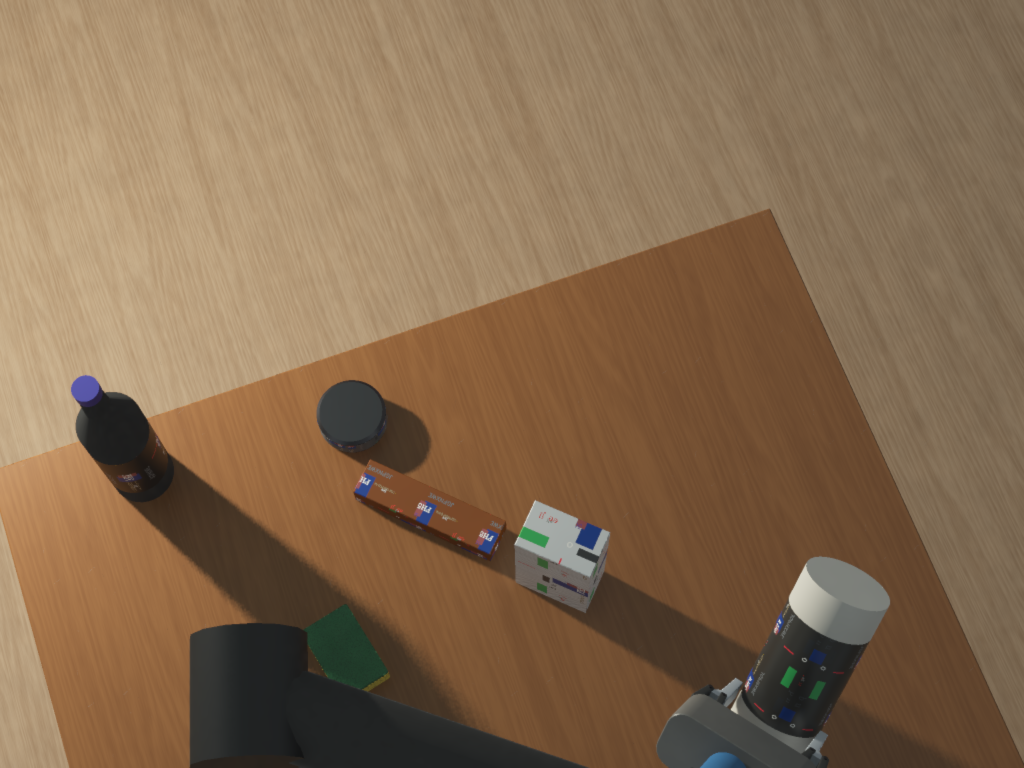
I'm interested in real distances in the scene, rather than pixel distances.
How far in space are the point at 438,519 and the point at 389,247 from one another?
4.186 feet

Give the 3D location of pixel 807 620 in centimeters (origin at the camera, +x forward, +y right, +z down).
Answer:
(168.5, 28.2, 22.6)

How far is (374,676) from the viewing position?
203.6 cm

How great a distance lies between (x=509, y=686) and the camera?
206.6 centimetres

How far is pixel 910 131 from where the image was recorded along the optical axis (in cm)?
337.2

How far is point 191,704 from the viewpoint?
148.1 centimetres

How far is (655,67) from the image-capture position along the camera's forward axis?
3425 mm

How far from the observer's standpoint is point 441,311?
128.03 inches

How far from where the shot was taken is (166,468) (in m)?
2.119

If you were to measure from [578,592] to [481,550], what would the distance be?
0.139 meters

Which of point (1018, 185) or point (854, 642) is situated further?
point (1018, 185)

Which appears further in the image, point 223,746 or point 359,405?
point 359,405

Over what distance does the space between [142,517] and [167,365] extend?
111.2 cm

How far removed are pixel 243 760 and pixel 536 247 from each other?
1937mm

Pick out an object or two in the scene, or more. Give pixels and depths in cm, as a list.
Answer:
- bottle (121, 441): 196.4 cm
- sponge (346, 650): 204.7 cm

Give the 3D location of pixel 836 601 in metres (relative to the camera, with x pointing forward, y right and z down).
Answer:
(1.665, 0.307, 0.206)

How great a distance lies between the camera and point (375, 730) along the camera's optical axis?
1.468 m

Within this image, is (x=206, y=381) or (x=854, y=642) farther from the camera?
(x=206, y=381)
